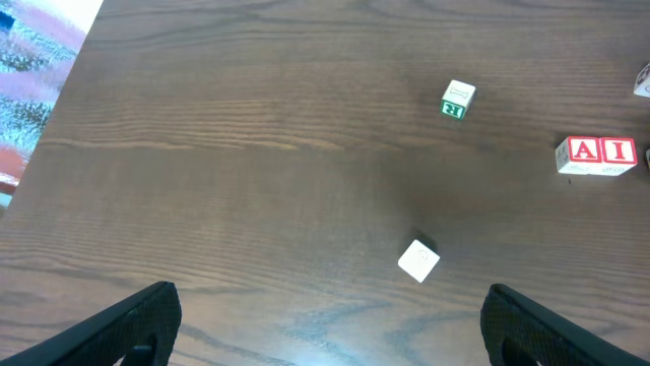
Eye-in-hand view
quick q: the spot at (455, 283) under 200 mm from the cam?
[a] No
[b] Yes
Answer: a
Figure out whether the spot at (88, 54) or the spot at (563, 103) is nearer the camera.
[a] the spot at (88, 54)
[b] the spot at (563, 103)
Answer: b
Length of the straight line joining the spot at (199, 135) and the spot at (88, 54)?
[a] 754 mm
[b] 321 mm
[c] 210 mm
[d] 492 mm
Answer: b
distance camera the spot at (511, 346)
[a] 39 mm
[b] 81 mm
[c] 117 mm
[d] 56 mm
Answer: b
